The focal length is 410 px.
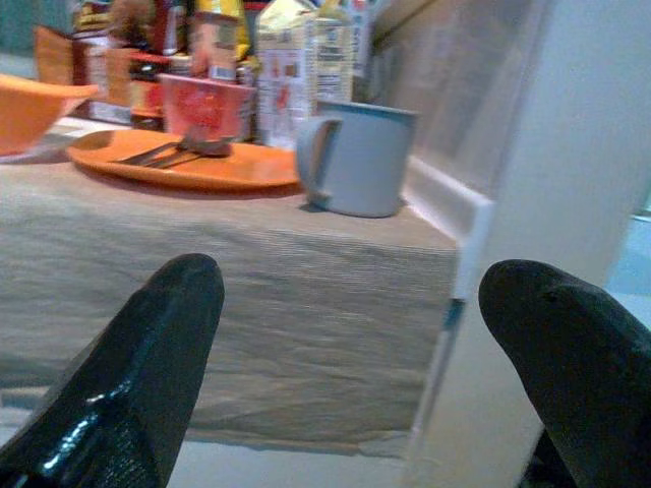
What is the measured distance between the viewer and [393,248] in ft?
0.839

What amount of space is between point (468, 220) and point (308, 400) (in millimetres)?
169

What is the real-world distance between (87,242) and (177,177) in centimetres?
6.6

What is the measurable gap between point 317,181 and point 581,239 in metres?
0.176

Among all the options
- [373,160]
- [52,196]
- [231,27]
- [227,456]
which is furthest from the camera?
[231,27]

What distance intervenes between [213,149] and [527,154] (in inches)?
12.06

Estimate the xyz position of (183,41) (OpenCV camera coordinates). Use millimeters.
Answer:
(-214, -302, 615)

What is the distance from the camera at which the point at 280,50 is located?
0.546 m

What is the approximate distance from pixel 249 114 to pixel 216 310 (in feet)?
1.724

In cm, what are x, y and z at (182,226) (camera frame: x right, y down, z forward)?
(-8.6, -0.9, 24.6)

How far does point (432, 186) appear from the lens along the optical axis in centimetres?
33.7

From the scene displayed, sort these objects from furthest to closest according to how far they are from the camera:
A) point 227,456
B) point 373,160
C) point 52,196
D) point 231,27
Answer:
1. point 231,27
2. point 227,456
3. point 373,160
4. point 52,196

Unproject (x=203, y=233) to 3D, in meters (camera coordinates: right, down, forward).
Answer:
(-0.073, -0.005, 0.248)

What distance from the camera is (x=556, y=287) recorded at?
0.077 m

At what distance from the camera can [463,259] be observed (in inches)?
10.32

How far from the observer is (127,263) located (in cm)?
25.0

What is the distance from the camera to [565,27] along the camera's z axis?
21.2 centimetres

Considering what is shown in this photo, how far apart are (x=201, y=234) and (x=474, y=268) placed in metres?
0.171

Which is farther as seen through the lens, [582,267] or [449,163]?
[449,163]

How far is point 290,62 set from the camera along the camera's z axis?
0.536 m

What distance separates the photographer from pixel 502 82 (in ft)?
0.842

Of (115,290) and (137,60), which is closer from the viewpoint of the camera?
(115,290)

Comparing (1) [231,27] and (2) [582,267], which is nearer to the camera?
(2) [582,267]
